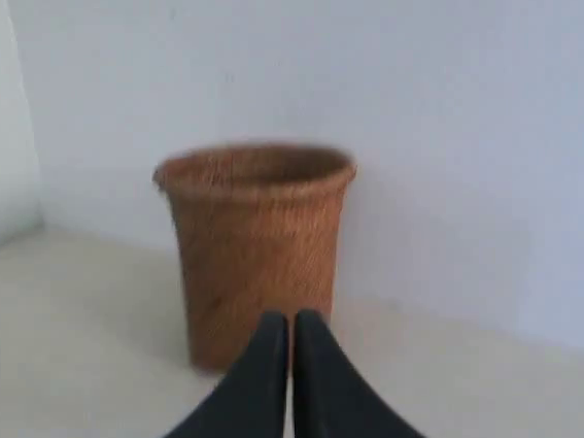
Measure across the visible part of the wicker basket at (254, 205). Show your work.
True size ≈ 19.5 cm
Edges: (181, 265), (337, 234)
Size in the image = √((337 - 181)² + (265 - 234)²) = 159 px
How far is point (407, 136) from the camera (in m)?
0.684
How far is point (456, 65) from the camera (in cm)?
62.4
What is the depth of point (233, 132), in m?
0.816
